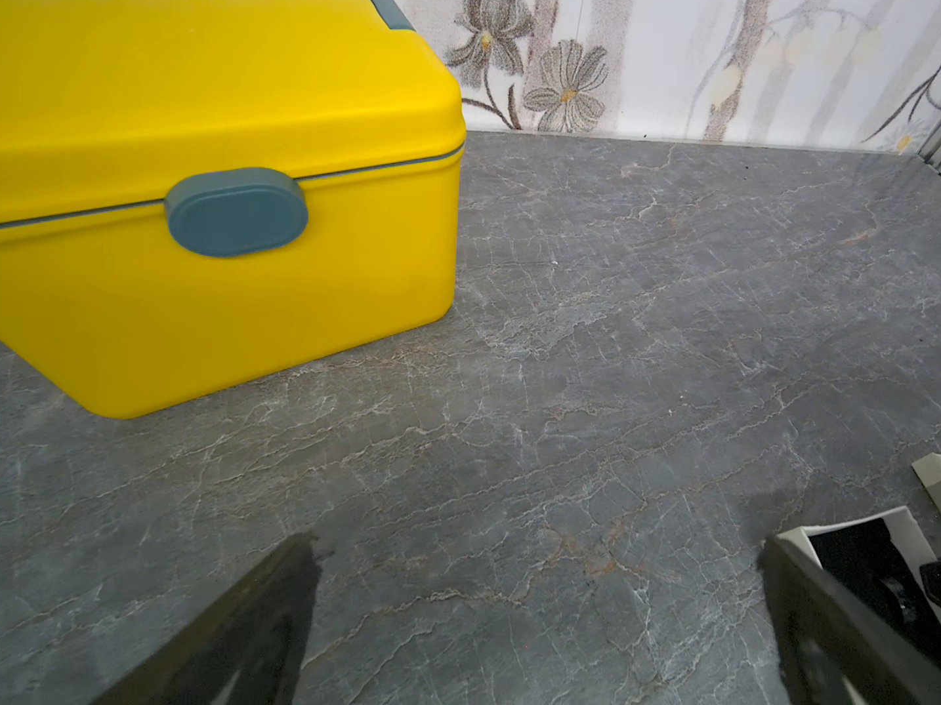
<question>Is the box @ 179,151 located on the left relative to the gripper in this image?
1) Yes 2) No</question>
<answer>1) Yes</answer>
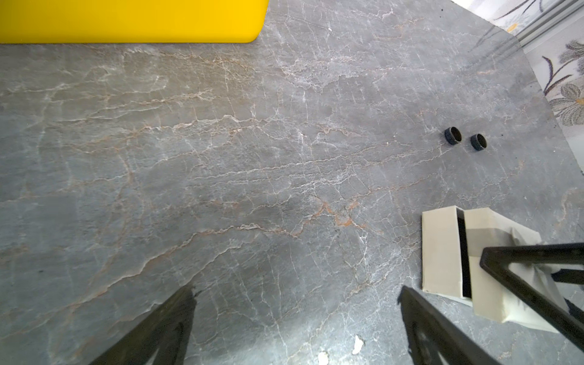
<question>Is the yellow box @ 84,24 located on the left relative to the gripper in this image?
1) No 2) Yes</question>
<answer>2) Yes</answer>
